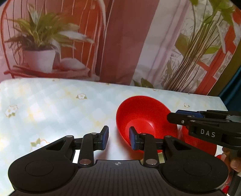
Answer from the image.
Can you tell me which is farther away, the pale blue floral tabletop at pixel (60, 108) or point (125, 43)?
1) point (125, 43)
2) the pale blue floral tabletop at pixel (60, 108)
1
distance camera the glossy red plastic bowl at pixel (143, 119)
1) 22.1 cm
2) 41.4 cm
1
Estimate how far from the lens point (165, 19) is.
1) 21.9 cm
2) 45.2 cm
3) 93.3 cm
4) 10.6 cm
1
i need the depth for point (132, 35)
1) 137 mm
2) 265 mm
2
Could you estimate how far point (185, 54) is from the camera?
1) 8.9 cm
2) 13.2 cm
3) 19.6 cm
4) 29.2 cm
4
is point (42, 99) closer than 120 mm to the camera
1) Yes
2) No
2
